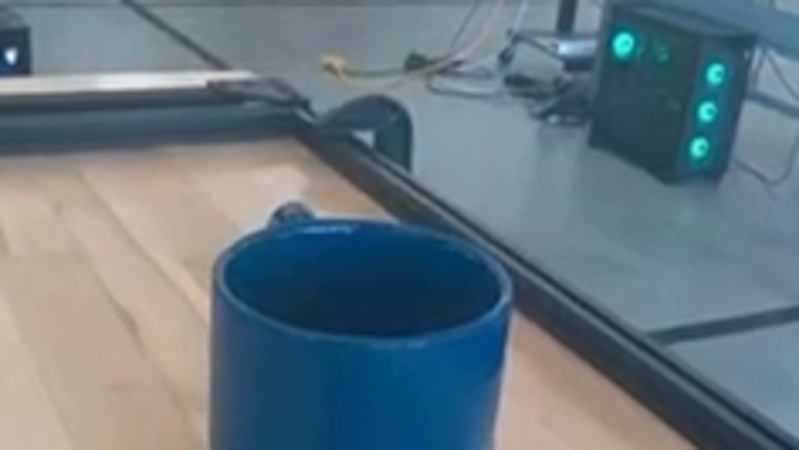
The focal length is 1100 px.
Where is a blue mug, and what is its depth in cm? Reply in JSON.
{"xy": [360, 302], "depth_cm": 41.3}
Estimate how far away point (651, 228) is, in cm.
299.7
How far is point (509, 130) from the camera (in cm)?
371.0
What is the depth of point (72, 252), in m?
0.570
